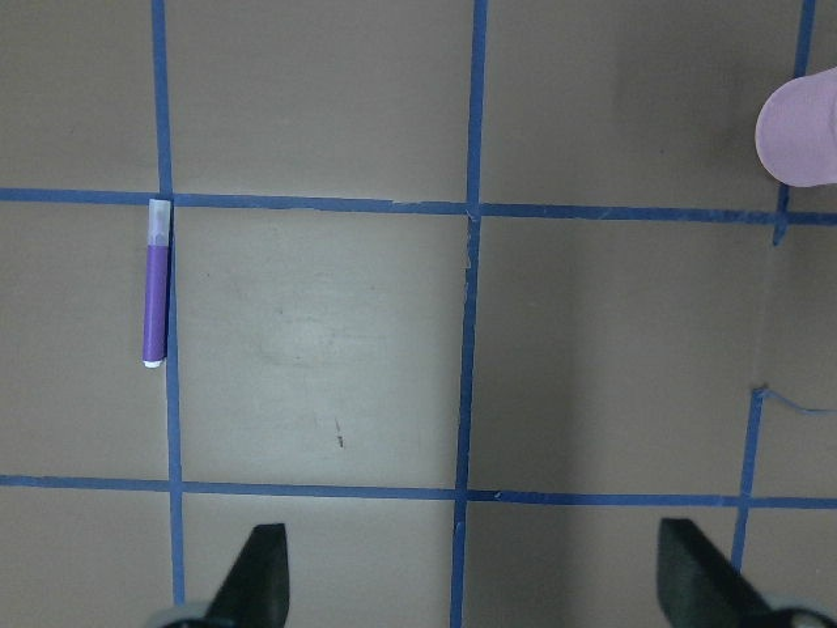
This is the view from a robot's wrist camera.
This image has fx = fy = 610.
**Question:** How much farther forward along the gripper's pointing direction is the purple pen seen at <158, 208> than the fingertips?
**Answer:** Estimated 0.323 m.

**Question:** Estimate the sideways and vertical offset of the purple pen seen at <158, 208> from the gripper's line of sight.
**Answer:** About 0.219 m left and 0.105 m up.

